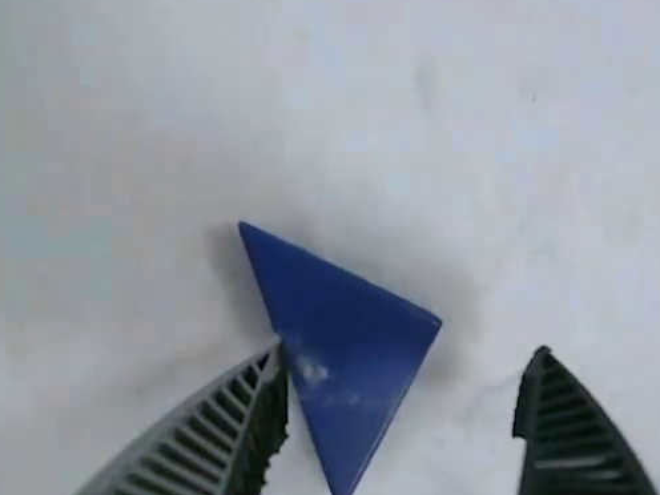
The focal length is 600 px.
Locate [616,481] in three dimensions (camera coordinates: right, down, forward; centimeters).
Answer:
(4.1, 3.3, 8.6)

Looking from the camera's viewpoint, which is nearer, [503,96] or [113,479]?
[113,479]

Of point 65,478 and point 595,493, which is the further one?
point 65,478

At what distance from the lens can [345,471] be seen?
12.3 centimetres

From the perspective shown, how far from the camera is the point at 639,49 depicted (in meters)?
0.125

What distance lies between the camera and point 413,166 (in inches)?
4.90

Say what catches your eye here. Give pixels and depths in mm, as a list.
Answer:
- blue triangle [343,343]: 120 mm

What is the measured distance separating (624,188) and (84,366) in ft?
0.392

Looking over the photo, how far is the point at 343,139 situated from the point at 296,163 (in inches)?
0.43

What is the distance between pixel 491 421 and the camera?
132mm

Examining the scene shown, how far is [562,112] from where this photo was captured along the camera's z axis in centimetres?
12.5

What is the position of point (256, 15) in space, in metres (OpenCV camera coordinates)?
(-0.015, -0.046, 0.119)

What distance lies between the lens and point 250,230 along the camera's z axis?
117 millimetres

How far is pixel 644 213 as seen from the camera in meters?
0.129

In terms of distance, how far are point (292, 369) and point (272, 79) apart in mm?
58

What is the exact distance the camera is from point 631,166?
0.127 m

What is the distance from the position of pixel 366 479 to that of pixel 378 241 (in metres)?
0.053

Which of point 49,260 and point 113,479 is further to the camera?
point 49,260
